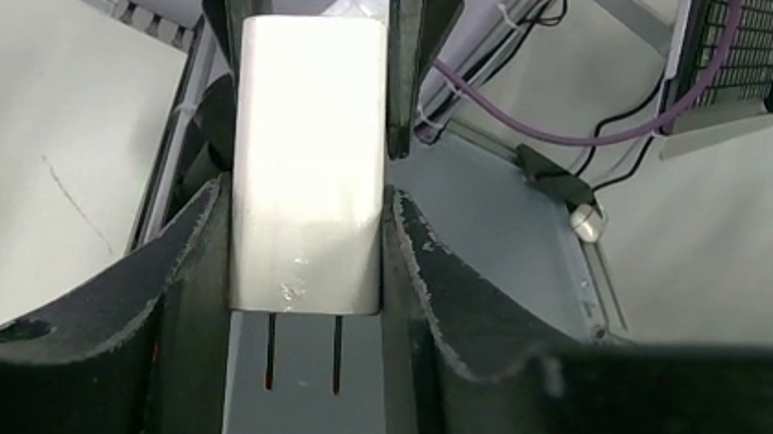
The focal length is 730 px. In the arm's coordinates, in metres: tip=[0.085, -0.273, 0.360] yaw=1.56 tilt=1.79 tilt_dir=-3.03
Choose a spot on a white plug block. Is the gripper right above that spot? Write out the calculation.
White plug block: pixel (310, 135)
Where the gripper would land: (313, 199)
Offset right in the picture ≈ -0.006 m
Offset up in the picture ≈ 0.007 m
Picture right, in the arm's axes = (cos(yaw), sin(yaw)) = (cos(1.56), sin(1.56)) = (0.011, 1.000)
Picture up, in the arm's axes = (-sin(yaw), cos(yaw)) = (-1.000, 0.011)
Move = offset right × picture right + offset up × picture up = -0.006 × (0.011, 1.000) + 0.007 × (-1.000, 0.011) = (-0.007, -0.006) m
New position = tip + move = (0.085, -0.273) + (-0.007, -0.006) = (0.078, -0.279) m
Distance to move = √((-0.007)² + (-0.006)²) = 0.009 m
Lined up (within 0.02 m)? 0.009 < 0.02, so yes
